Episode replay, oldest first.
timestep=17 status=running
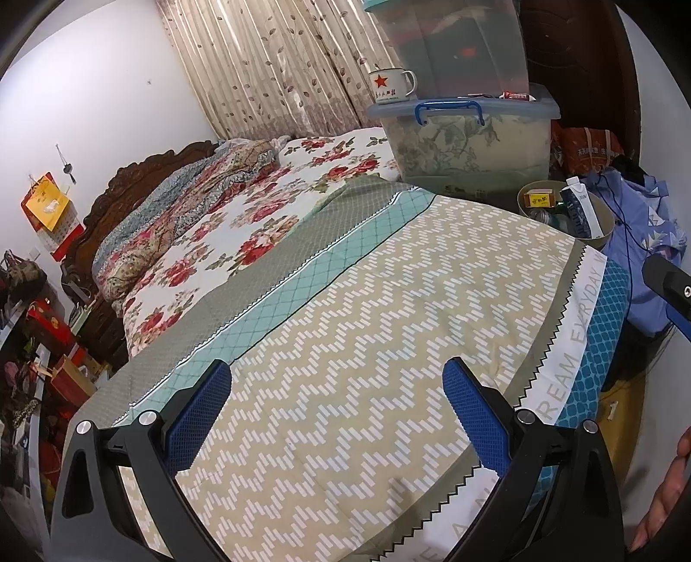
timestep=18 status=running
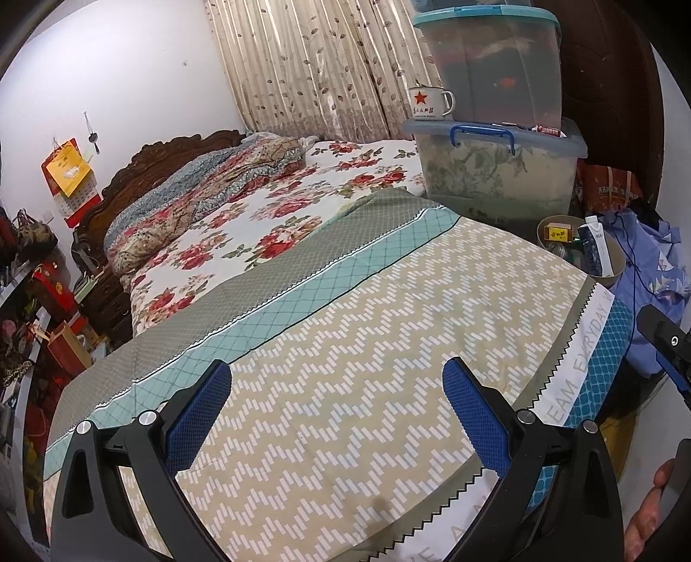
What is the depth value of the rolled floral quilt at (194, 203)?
125.2 centimeters

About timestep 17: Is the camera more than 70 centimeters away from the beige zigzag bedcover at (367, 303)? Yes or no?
no

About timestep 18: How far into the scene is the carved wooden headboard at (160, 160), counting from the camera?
160.1 centimeters

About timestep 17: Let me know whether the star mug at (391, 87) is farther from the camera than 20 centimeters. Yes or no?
yes

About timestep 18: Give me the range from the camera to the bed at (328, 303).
39.1 centimeters

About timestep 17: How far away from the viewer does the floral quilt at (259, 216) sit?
93.0 centimeters

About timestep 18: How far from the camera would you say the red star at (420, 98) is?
49.0 centimeters

